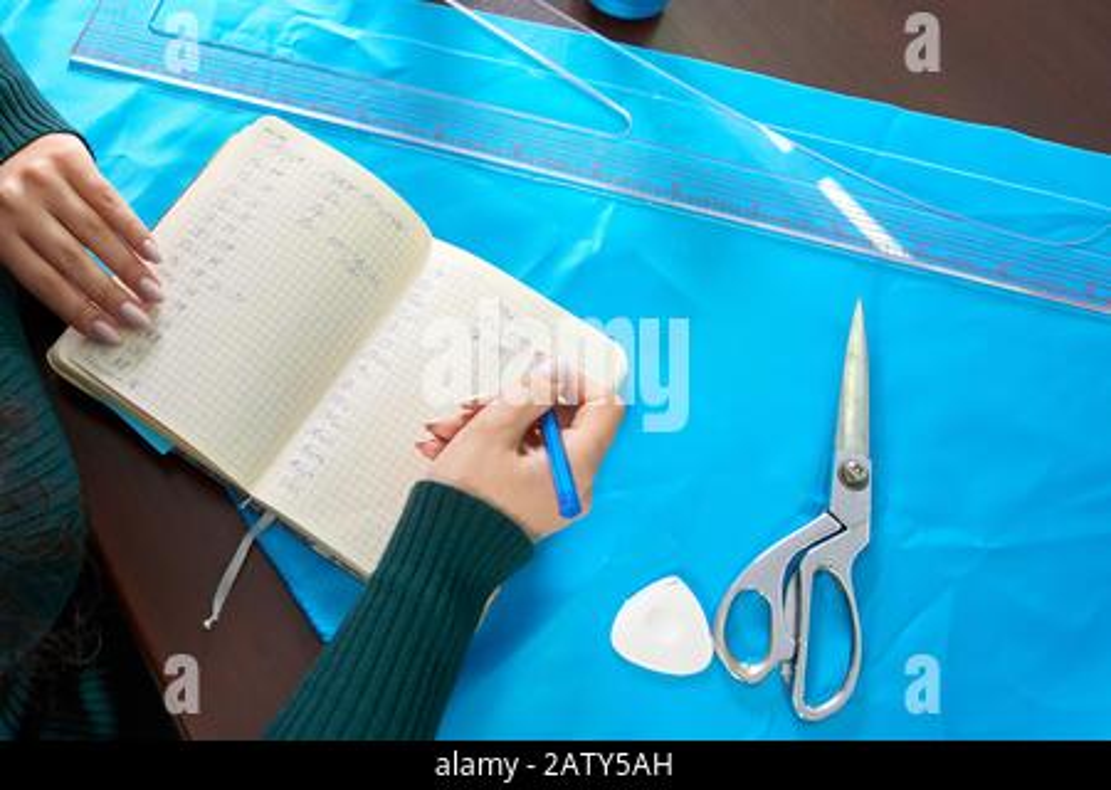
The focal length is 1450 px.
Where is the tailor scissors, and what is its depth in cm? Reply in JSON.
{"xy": [813, 554], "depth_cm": 86.8}
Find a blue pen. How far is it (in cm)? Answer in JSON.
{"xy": [561, 467], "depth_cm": 81.7}
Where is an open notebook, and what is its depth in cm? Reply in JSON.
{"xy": [317, 336], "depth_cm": 86.8}
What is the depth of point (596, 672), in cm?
84.8
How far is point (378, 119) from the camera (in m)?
0.979
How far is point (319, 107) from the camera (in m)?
0.977
